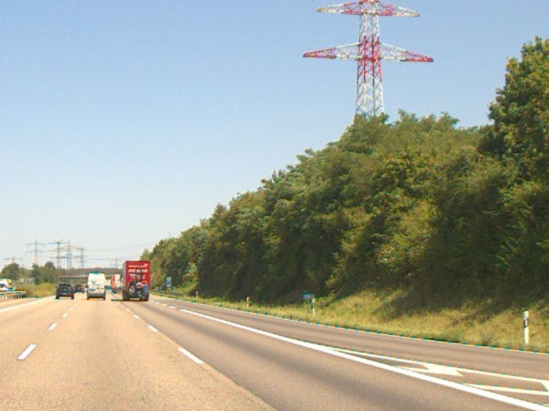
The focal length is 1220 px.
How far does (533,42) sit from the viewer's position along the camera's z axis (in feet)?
184

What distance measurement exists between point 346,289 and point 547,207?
25818mm

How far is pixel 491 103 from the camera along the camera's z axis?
54916 millimetres

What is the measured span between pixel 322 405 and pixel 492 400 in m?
2.77

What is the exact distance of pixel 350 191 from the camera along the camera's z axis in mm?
79070

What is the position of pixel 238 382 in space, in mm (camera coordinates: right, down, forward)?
(-611, 2834, 20455)

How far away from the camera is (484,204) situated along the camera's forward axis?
2069 inches

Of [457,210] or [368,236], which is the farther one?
[368,236]

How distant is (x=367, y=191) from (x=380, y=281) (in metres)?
11.9

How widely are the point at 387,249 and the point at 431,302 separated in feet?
33.0

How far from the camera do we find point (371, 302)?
6348 cm

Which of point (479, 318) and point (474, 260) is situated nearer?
point (479, 318)

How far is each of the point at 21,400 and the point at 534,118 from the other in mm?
38940

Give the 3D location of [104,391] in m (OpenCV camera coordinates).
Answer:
(-2.51, 2.62, 17.87)

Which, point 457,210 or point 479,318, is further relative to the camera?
point 457,210

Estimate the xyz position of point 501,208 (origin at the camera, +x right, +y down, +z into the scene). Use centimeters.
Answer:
(892, 14, 4981)

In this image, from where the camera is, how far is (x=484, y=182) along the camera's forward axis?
51.3m

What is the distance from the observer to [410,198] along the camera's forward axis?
68491mm

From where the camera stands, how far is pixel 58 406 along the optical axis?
15.3m

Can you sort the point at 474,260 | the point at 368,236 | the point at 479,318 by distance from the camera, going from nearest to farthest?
1. the point at 479,318
2. the point at 474,260
3. the point at 368,236

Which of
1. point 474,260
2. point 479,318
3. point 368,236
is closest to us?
point 479,318

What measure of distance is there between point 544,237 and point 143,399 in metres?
32.0

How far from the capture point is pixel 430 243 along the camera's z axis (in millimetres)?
57507
